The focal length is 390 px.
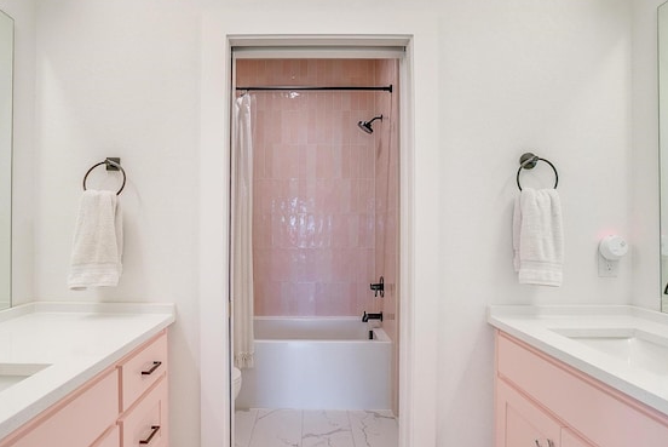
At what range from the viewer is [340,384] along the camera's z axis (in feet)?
8.27

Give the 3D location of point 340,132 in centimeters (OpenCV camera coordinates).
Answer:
(5, -76, 324)

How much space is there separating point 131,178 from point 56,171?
0.31 meters

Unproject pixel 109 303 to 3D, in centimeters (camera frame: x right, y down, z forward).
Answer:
(-91, 32, 152)

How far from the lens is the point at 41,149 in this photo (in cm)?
152

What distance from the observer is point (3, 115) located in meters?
1.37

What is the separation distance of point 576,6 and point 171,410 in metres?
2.33

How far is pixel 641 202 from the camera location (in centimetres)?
160

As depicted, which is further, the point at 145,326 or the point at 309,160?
the point at 309,160

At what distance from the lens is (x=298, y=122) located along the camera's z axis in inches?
127

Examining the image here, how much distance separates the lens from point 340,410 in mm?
2508

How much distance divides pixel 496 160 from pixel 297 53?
0.95 metres

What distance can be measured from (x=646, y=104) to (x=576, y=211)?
0.49 metres

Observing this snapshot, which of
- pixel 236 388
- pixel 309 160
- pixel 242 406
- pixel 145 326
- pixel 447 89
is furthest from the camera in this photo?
pixel 309 160

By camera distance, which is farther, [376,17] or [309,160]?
[309,160]

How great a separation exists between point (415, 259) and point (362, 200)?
5.68 feet

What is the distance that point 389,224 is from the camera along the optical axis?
279 centimetres

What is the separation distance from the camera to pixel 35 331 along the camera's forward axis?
1.26 meters

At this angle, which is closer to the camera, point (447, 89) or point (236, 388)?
point (447, 89)

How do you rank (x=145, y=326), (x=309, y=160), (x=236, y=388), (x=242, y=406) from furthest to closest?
(x=309, y=160)
(x=242, y=406)
(x=236, y=388)
(x=145, y=326)

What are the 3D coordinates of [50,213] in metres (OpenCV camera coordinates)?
(-1.16, -0.04, 1.52)

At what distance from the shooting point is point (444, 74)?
5.23 ft

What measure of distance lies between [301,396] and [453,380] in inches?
48.7
